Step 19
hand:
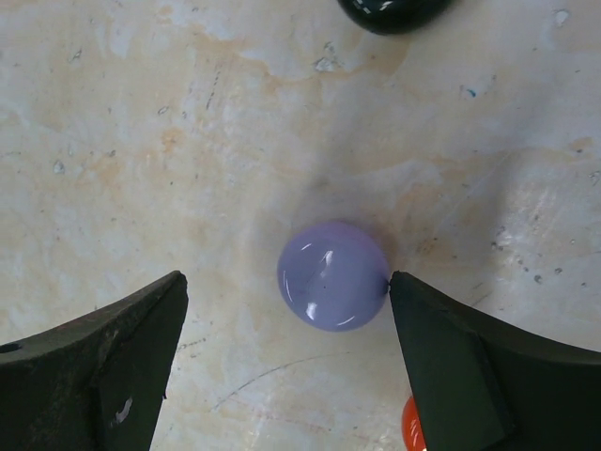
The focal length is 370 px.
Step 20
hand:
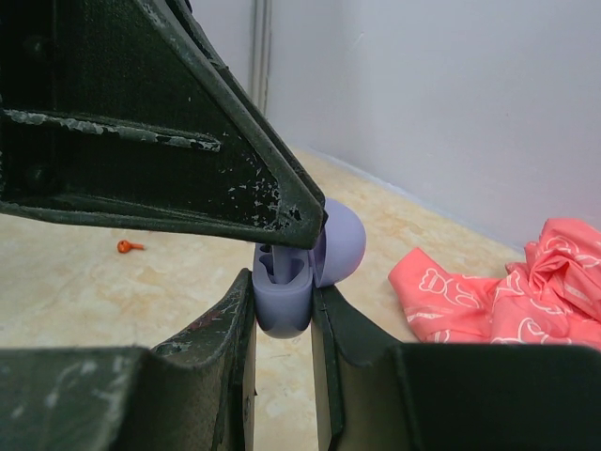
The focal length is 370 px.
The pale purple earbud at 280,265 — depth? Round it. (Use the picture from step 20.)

Approx. 5 in.

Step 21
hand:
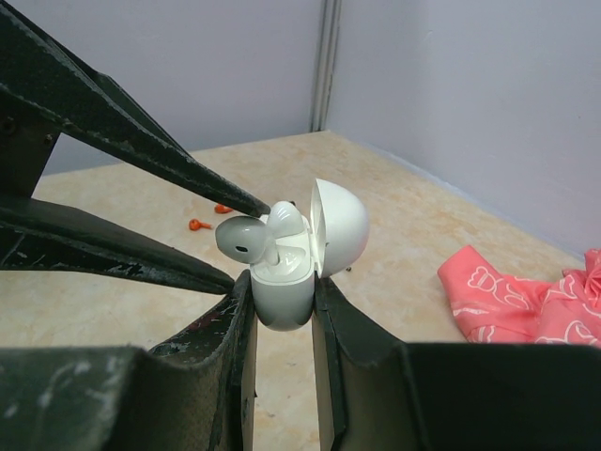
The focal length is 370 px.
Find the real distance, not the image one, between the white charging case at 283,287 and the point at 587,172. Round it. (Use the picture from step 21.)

Approx. 23 in.

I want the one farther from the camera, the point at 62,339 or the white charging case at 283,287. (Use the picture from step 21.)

The point at 62,339.

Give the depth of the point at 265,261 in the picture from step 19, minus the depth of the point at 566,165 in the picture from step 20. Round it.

-12 in.

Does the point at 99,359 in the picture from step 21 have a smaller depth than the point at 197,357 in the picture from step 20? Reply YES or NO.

YES.

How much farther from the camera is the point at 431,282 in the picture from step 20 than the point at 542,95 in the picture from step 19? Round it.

11 in.

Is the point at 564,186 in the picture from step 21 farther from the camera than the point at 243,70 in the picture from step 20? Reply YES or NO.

NO.

